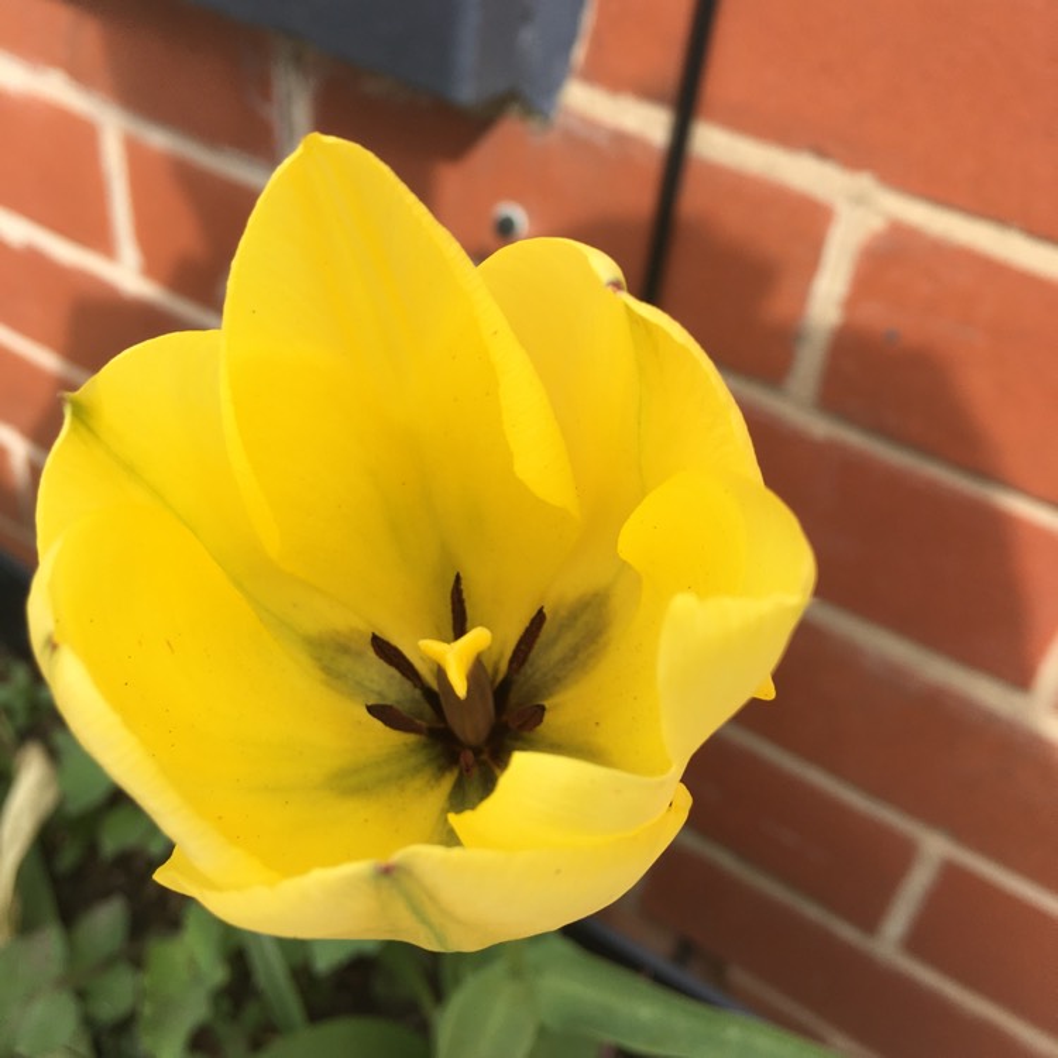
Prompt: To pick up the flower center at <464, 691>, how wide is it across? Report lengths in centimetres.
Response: 2cm

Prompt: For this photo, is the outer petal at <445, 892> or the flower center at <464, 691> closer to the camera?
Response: the outer petal

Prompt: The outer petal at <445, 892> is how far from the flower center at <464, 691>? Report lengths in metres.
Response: 0.04m

